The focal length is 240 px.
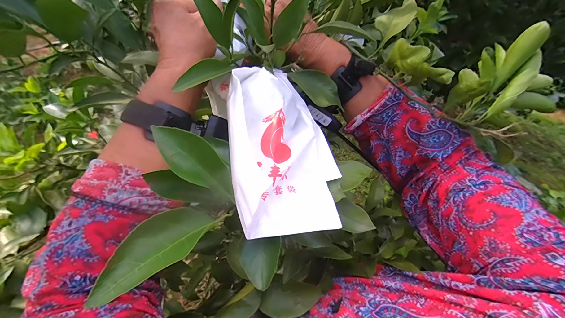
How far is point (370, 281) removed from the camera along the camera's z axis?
254mm

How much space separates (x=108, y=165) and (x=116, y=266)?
10.6 cm

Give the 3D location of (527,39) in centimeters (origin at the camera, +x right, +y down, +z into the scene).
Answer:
(20.5, -10.0, 19.9)

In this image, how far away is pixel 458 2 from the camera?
0.918 meters

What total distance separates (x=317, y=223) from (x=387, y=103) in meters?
0.167

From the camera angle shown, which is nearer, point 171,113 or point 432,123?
point 171,113

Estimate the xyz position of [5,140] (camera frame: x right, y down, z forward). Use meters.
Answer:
(-0.471, -0.032, 0.403)

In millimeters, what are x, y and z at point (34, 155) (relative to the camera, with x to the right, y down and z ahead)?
(-444, -7, 425)

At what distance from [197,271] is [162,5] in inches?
11.32

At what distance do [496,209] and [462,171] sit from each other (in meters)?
0.050

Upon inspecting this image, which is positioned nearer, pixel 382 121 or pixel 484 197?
pixel 484 197

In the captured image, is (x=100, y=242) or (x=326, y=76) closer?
(x=100, y=242)

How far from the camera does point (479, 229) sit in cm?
21.5

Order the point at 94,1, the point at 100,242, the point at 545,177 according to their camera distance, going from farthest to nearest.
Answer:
the point at 545,177 → the point at 94,1 → the point at 100,242

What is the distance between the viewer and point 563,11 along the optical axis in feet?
3.148

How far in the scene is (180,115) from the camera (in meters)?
0.225

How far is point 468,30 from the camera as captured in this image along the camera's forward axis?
983mm

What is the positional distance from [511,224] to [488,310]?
7.8cm

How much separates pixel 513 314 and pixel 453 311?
1.39 inches

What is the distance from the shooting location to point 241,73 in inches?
8.71

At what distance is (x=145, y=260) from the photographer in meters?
0.126

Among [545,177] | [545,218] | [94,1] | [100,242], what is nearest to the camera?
[100,242]

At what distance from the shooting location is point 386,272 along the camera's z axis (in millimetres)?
287
